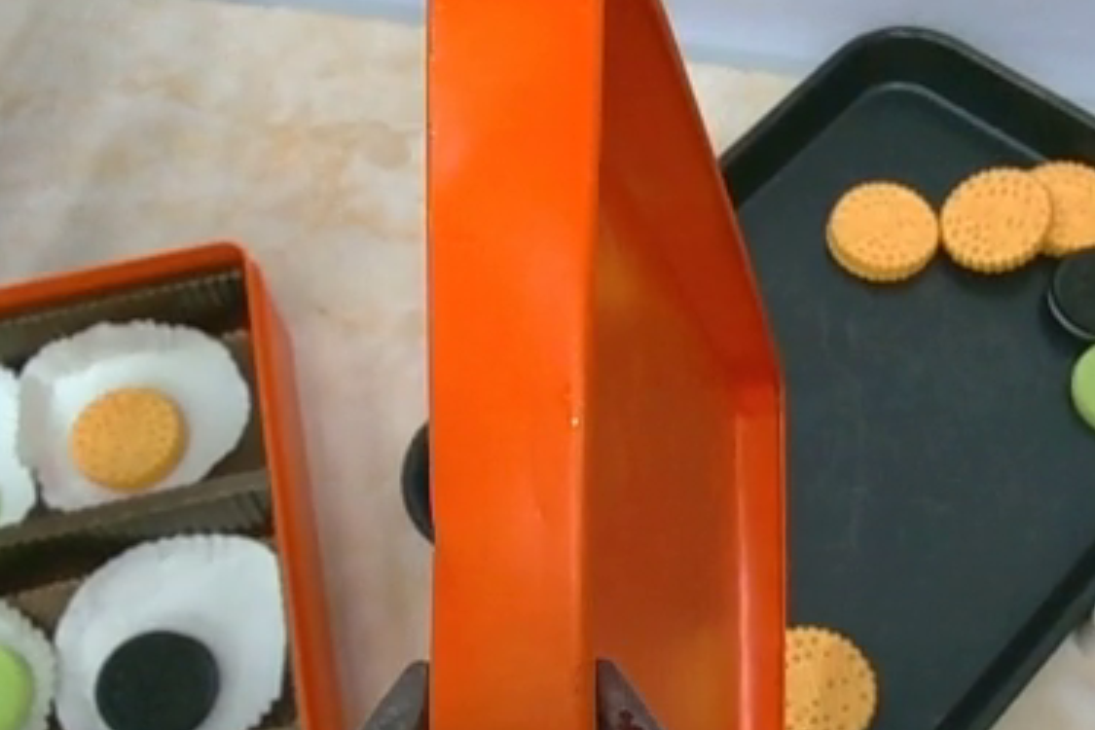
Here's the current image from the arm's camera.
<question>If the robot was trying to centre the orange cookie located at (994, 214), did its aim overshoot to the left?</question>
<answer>yes</answer>
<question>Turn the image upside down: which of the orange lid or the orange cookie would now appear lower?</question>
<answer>the orange cookie</answer>
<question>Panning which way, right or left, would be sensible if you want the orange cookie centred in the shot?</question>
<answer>right</answer>
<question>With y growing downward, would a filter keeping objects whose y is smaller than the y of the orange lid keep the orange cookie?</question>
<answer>yes</answer>
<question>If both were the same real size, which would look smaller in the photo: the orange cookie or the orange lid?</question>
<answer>the orange cookie</answer>
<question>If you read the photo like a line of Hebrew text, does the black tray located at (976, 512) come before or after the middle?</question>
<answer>before</answer>
